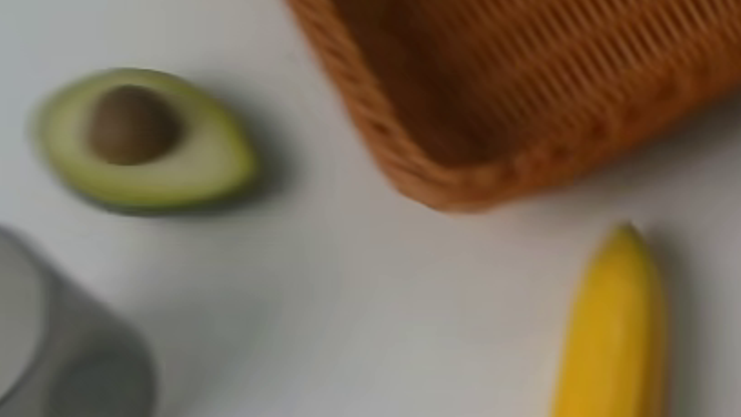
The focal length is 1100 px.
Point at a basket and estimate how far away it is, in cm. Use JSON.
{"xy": [517, 4], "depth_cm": 48.5}
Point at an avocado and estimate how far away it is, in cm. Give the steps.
Pixel: (137, 141)
Edge pixels: (39, 142), (248, 142)
Apparent span = 248 - 39 = 209 px
Real span: about 9.0 cm
Distance from the camera = focal length * real span / apparent span = 1100 * 9.0 / 209 = 47.4 cm
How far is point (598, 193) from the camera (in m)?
0.449
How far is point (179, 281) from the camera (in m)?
0.476
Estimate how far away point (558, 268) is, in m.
0.439
